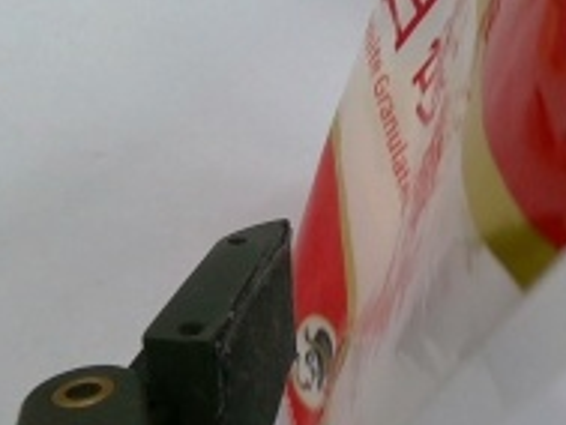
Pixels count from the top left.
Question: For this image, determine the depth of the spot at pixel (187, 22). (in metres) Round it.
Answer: about 0.28 m

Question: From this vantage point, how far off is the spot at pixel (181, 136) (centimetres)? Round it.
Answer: about 25 cm

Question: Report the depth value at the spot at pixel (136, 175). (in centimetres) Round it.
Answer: about 23 cm

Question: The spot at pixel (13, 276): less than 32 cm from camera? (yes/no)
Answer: yes

